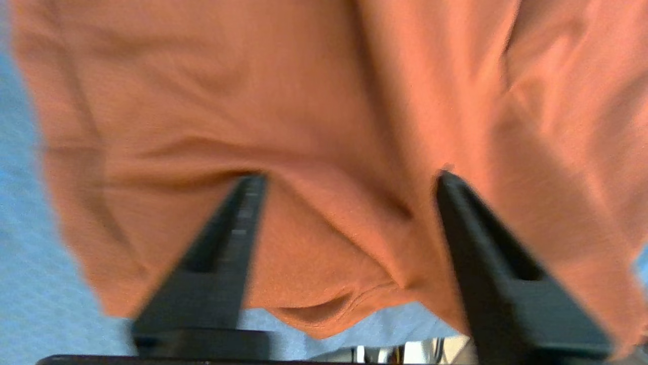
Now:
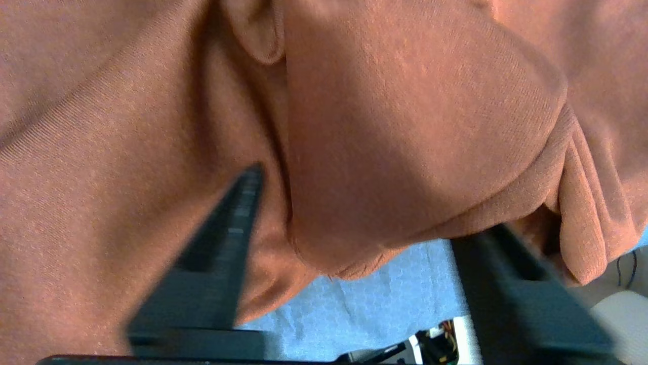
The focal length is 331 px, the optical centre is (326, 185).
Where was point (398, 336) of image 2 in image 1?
[402, 337]
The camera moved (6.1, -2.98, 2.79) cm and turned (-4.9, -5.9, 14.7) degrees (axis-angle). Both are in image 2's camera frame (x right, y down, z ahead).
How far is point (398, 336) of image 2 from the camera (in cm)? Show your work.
In image 1: (402, 337)
Lens distortion: small
Without the rotation = (402, 337) rotated by (4.9, 5.9, -14.7) degrees = (469, 281)
Parallax in x = 469 − 398 = 71 px
Pixels from centre = 469 − 326 = 143 px
Depth = (focal length × move right − pixels from centre × move ahead) ÷ parallax = (331 × 6.1 − 143 × 2.79) ÷ 71 = (2019.1 − 398.97) ÷ 71 = 1620.13 ÷ 71 = 22.8 cm
